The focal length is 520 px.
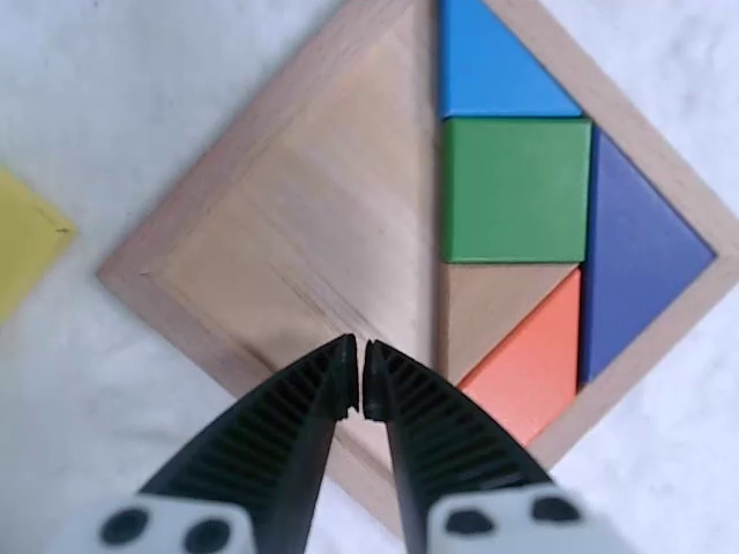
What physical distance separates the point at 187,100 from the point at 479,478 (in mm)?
109

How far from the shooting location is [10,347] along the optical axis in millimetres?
132

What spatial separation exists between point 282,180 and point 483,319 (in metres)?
0.062

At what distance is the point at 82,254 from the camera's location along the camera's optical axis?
0.430 feet

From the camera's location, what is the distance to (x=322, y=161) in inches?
5.15

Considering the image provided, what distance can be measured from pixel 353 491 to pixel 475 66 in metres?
0.113

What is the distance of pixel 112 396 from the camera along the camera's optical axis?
136 mm

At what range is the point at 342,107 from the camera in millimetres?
130

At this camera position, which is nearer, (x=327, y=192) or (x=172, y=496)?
(x=172, y=496)

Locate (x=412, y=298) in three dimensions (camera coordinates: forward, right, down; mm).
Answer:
(137, 8, 6)

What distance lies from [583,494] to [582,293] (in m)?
0.060

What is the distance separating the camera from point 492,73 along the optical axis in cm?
12.5

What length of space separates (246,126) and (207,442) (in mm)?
75

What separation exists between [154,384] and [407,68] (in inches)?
4.08

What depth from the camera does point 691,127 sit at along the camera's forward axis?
0.455 feet

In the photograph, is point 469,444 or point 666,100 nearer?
point 469,444

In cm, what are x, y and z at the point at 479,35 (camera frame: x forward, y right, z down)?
(12.4, 2.3, -5.8)

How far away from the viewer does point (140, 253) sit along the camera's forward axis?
0.424ft

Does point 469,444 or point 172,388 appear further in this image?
point 172,388

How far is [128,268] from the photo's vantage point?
0.129m

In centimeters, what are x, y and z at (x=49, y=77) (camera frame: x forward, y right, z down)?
(12.5, -8.0, -4.8)
